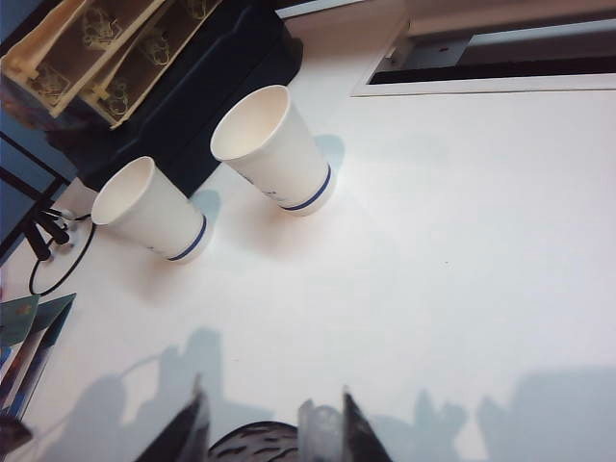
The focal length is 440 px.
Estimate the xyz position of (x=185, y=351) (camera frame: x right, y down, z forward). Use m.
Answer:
(-0.102, 0.097, 0.349)

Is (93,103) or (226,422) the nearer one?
(226,422)

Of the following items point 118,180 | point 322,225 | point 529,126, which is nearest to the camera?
point 529,126

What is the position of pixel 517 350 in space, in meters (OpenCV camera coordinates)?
(0.101, 0.060, 0.218)

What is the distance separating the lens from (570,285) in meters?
0.223

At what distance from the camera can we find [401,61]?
16.50 inches

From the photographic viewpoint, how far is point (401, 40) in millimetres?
439

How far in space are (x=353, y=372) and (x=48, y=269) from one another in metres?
0.498

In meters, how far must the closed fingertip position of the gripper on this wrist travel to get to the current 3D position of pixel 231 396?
0.222

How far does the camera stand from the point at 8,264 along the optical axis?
68.1 cm

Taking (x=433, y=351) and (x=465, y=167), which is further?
(x=465, y=167)

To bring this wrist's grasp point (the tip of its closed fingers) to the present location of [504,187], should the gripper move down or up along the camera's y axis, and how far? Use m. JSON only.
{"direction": "up", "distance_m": 0.064}

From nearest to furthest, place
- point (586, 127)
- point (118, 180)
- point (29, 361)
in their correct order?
point (586, 127), point (118, 180), point (29, 361)

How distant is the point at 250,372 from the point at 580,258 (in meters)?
0.213

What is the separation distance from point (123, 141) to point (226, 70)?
128mm

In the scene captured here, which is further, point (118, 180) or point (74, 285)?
point (74, 285)

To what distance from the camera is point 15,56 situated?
1.274 feet

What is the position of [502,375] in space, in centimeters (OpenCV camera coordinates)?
(9.3, 7.2, 21.6)

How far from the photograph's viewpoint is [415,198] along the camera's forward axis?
31.0cm

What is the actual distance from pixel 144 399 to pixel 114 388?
0.155ft

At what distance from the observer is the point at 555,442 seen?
189 millimetres

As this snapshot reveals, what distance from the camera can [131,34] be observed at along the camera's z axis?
0.448 meters

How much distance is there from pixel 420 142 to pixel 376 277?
4.68 inches

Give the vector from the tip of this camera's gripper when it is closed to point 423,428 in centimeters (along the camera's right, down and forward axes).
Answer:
(6.4, 6.3, 12.6)

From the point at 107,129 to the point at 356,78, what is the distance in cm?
27.3

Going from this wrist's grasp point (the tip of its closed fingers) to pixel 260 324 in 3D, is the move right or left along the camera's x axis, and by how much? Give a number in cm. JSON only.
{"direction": "left", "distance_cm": 3.0}

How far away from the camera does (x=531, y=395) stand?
204 millimetres
